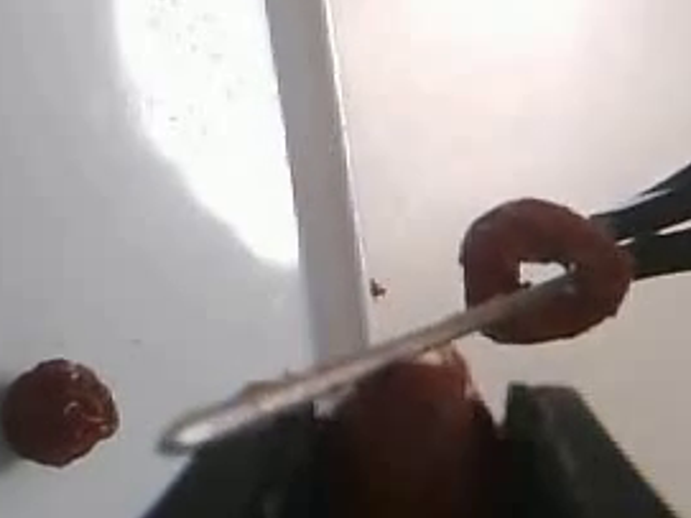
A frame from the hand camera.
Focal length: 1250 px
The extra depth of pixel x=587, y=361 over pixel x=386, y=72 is 119 mm.
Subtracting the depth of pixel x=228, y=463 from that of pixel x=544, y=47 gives 407 mm.
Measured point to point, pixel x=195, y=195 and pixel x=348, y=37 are 88 mm apart.
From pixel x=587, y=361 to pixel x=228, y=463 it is 457 mm.
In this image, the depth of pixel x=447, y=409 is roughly 116 mm.
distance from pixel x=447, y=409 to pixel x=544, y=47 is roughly 409 mm
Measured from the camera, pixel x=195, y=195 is 350 mm away.
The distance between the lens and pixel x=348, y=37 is 405 mm.
